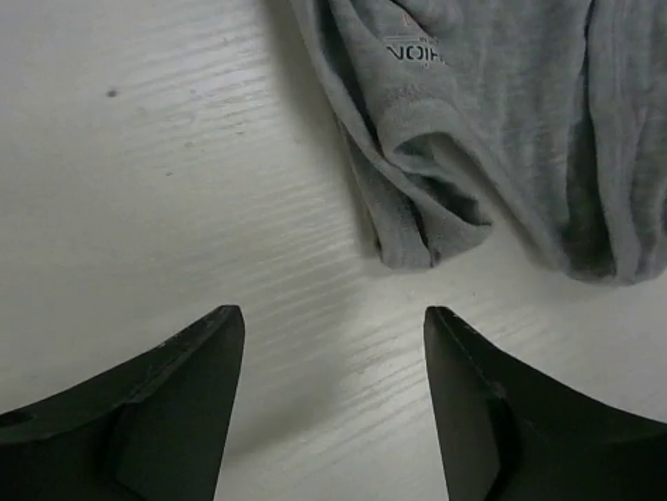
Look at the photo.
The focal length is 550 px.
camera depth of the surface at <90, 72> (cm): 15.1
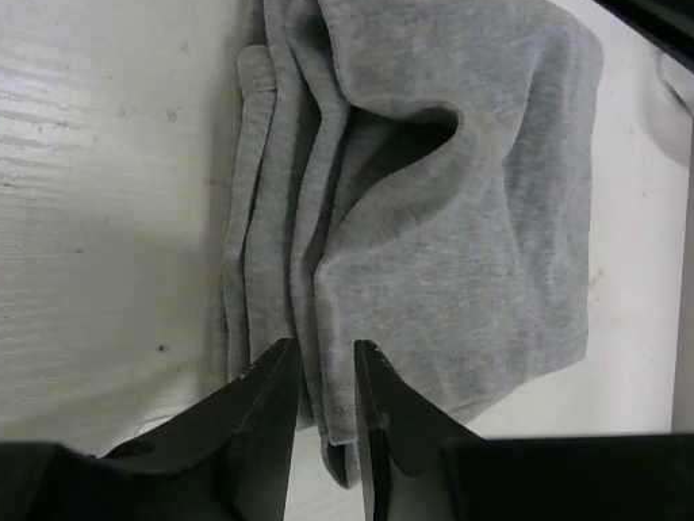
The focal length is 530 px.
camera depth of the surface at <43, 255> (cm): 12.0
